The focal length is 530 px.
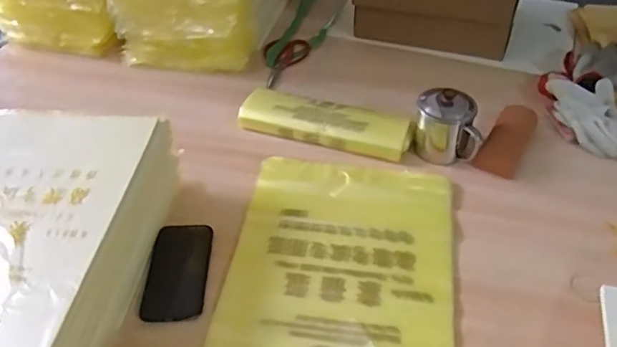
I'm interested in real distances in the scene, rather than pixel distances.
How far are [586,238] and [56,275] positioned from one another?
0.702 metres

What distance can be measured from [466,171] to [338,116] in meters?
0.235

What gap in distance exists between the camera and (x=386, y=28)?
1.154 meters

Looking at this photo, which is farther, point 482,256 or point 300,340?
point 482,256

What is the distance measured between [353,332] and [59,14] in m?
0.919

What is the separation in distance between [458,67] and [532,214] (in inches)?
15.66

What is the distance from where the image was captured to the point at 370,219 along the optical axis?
2.560 feet

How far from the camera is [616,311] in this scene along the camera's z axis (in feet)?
2.116

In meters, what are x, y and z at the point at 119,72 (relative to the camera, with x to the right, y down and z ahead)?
(-0.403, -0.216, 1.128)

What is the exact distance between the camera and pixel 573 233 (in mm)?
779

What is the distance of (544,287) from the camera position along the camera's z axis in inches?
27.83

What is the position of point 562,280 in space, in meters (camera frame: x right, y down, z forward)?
(0.343, 0.144, 0.715)

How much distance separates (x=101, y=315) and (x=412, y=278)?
1.267 ft

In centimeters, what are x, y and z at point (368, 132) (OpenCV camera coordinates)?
(10.2, -7.0, 90.6)

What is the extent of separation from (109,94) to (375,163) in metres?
0.586

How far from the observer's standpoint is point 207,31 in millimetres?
1030

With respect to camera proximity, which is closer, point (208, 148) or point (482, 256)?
point (482, 256)

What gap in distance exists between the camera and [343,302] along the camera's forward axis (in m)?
0.676

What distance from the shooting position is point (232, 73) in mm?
1065

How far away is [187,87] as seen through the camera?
3.496 ft

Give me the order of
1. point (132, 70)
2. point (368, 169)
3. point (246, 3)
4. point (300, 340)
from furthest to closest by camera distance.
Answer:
point (132, 70) → point (246, 3) → point (368, 169) → point (300, 340)

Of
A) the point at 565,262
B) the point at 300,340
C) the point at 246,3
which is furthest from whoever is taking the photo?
the point at 246,3

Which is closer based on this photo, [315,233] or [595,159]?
[315,233]
